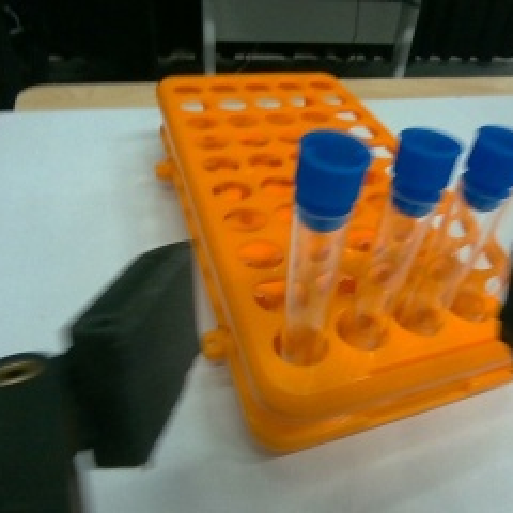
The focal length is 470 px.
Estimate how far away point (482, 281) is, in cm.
17.1
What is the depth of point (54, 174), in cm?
29.0
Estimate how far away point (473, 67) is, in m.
2.449
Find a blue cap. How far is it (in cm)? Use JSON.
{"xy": [428, 152], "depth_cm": 10.4}
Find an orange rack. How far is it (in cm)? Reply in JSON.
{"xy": [236, 116], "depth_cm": 27.0}
